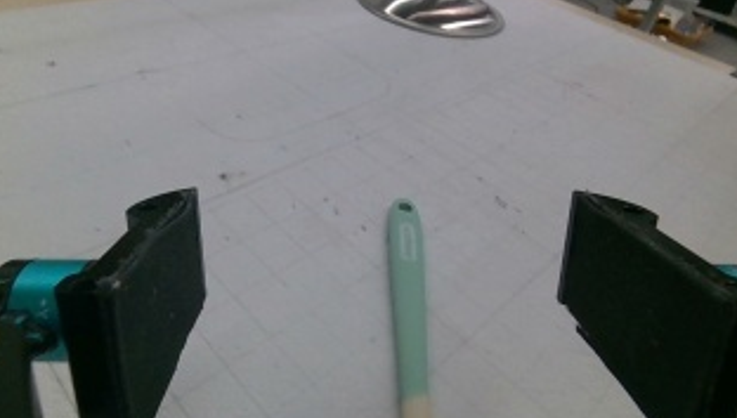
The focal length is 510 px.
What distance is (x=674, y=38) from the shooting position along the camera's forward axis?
100.68 inches

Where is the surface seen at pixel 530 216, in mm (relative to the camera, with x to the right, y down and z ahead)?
(85, 4, 278)

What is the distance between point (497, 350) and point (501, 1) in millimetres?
478

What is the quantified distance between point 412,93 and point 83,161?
0.711 feet

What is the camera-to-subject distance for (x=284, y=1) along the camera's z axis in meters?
0.458

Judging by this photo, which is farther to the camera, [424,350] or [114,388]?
[424,350]

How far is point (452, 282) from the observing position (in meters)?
0.232

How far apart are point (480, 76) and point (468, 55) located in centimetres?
4.0

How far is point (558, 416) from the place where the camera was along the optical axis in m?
0.191

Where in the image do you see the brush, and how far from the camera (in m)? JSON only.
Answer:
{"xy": [405, 303], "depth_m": 0.211}

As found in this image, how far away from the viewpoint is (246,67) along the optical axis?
349 millimetres

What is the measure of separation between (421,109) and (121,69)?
0.198 m

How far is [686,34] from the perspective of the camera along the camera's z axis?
2594 millimetres

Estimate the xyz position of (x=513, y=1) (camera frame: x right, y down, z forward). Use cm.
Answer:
(16.3, -23.5, 58.4)

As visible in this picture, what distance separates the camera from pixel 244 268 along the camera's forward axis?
215mm

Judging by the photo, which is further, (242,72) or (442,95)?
(442,95)

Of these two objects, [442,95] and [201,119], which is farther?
[442,95]

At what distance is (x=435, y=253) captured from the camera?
0.244 m
